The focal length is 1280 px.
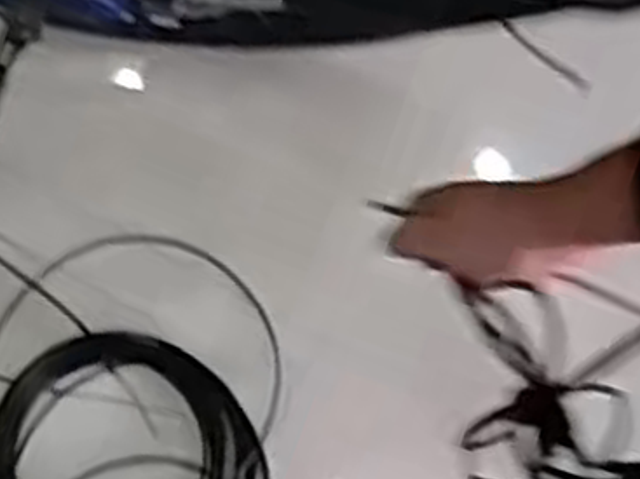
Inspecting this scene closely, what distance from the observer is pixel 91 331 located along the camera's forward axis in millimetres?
1349

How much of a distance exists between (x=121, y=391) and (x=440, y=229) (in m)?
0.70

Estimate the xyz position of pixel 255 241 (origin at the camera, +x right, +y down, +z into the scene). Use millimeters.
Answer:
(-70, 2, 1390)

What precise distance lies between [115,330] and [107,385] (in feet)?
0.20

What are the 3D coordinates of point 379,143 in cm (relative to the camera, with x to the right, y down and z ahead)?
(6.4, -10.5, 144.1)

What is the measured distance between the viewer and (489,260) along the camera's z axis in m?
0.69

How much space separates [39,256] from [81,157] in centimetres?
11.8

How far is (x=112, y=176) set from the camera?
4.544 feet

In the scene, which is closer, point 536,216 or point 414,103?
point 536,216

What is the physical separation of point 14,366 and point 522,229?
79.4 centimetres

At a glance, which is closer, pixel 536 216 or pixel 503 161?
pixel 536 216

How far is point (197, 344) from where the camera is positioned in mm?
1362

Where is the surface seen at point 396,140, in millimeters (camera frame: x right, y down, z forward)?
(82, -108, 1426)

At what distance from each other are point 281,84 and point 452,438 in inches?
16.92

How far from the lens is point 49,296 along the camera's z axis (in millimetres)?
1354

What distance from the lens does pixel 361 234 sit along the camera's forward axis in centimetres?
139.2

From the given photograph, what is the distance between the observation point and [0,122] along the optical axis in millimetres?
1364

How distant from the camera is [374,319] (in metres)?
1.38

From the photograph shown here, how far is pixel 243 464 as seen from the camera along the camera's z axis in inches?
52.64

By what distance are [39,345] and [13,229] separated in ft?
0.43
